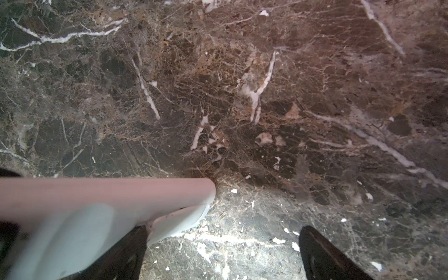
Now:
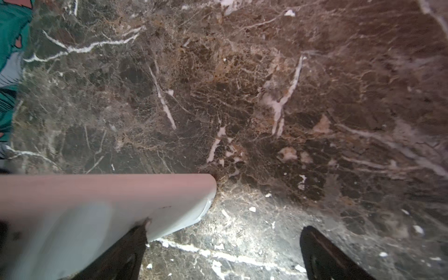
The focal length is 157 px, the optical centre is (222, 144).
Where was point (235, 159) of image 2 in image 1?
[217, 145]
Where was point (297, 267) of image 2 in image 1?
[274, 239]
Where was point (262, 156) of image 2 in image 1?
[242, 142]
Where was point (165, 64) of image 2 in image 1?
[148, 56]
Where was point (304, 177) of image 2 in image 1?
[278, 158]
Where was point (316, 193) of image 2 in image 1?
[289, 172]
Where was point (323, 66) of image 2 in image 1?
[293, 60]
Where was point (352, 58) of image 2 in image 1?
[316, 54]
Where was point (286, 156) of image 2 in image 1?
[263, 140]
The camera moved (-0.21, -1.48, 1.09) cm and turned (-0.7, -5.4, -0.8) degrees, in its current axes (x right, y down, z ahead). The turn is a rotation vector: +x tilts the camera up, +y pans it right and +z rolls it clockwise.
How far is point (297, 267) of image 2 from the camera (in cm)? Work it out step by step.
Match in image 1: (274, 239)
Lens distortion: small, but non-square pixels can throw off triangulation
Depth by eye: about 13.8 cm
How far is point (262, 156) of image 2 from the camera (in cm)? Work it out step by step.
Match in image 1: (242, 142)
Lens distortion: small
Without the rotation = (242, 142) rotated by (0.7, 5.4, 0.8) degrees = (257, 140)
Disparity in y = 140 - 156 = -16 px
Pixels from centre = 140 - 144 = -4 px
Depth = (focal length * move down - pixels from centre * move ahead) / disparity = (157 * (-1.48) - (-4) * 1.09) / (-16) = (-232.36 - (-4.36)) / (-16) = -228 / (-16) = 14.2 cm
